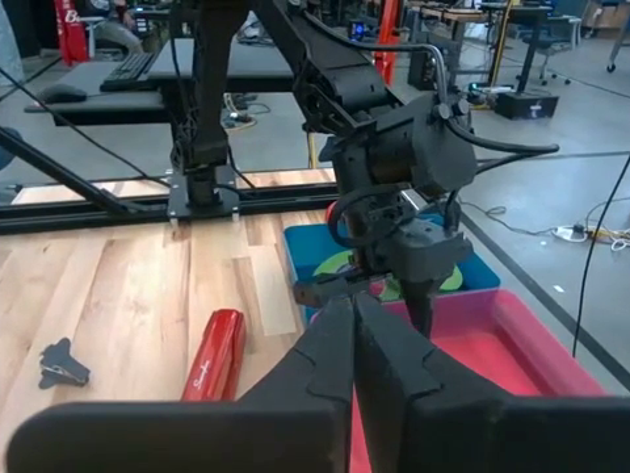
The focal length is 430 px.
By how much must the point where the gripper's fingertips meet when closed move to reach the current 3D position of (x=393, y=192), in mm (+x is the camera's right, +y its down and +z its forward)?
(57, -57, 257)

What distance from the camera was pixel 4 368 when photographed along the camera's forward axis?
18.69 inches

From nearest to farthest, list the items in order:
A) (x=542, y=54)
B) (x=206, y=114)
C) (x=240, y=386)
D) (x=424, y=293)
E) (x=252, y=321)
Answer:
1. (x=424, y=293)
2. (x=240, y=386)
3. (x=252, y=321)
4. (x=206, y=114)
5. (x=542, y=54)

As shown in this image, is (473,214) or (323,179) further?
(473,214)

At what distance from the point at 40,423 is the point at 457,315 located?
0.54 m

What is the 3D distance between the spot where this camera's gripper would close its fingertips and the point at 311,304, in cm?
26.6

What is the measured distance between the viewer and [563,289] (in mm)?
1997

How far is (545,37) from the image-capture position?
16.036 ft

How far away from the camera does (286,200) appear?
813mm

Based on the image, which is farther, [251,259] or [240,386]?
[251,259]

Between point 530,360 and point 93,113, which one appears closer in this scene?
point 530,360

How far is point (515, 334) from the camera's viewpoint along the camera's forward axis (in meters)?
0.51

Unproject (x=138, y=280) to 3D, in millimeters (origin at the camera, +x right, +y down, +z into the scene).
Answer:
(-257, 64, 616)

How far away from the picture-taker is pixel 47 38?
205.54 inches

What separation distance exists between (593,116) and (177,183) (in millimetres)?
4935

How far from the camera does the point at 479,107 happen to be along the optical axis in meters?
4.53

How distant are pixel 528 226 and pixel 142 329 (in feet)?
8.04

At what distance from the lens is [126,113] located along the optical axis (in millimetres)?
1145

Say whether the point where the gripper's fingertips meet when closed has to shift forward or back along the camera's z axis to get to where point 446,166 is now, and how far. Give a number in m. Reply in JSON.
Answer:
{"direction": "forward", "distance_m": 0.217}

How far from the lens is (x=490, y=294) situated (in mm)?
521

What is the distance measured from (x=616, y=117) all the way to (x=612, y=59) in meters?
2.32

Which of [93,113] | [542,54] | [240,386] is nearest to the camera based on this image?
[240,386]

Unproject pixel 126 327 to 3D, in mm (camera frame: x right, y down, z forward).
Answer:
(-238, 115, 534)

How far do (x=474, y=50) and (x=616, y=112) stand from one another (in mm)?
1787

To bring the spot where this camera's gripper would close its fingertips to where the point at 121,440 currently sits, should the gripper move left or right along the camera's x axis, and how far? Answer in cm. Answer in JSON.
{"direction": "left", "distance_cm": 2.6}

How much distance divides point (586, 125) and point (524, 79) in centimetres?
86.6

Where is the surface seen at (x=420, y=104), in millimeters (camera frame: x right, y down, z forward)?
(81, -101, 328)
